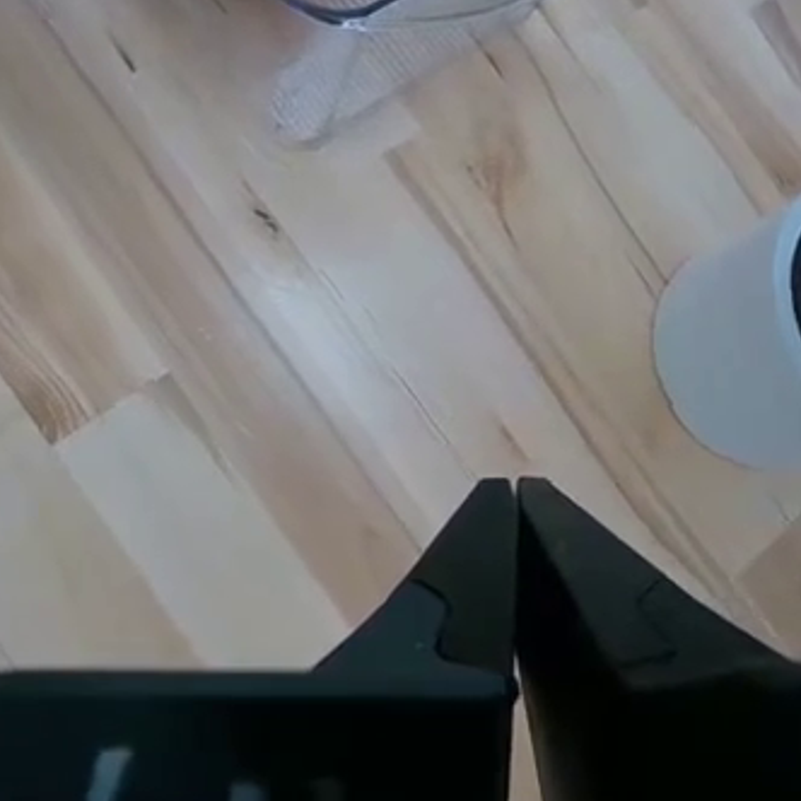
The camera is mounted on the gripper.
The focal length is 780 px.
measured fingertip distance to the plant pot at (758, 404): 7.6 in.
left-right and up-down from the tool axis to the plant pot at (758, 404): Right: 4.0 in / down: 1.9 in.
